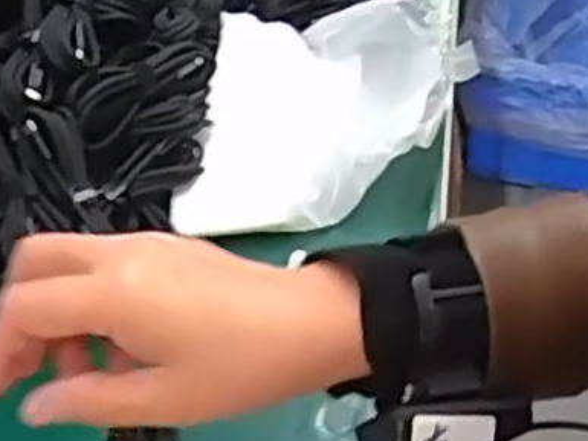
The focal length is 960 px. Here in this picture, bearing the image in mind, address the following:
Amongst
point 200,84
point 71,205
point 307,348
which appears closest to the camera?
point 307,348

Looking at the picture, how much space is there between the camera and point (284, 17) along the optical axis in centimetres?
69.7

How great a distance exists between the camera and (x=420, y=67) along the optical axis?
0.668 metres

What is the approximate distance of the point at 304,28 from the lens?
693 mm

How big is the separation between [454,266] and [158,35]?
0.341 m

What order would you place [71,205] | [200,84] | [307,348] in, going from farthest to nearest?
1. [200,84]
2. [71,205]
3. [307,348]

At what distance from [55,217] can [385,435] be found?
258mm

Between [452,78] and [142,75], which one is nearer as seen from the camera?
[142,75]

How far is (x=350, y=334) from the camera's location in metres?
0.352

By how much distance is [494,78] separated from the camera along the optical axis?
1493 mm

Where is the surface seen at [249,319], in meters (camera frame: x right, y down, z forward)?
(-0.016, 0.036, 0.347)

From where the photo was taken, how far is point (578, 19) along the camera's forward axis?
194.6cm

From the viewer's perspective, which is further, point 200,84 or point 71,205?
point 200,84

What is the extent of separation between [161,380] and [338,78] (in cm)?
38.8

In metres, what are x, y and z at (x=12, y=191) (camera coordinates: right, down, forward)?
(-0.157, -0.016, 0.548)

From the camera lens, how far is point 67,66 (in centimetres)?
55.1

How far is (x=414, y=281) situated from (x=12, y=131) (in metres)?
0.288

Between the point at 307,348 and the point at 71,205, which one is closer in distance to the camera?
the point at 307,348

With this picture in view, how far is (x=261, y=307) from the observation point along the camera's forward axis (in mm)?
349

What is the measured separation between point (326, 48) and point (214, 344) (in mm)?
382

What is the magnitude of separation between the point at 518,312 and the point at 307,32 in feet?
1.210

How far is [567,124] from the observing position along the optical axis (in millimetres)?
1467

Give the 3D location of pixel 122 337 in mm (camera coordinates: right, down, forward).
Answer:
(-60, 42, 346)
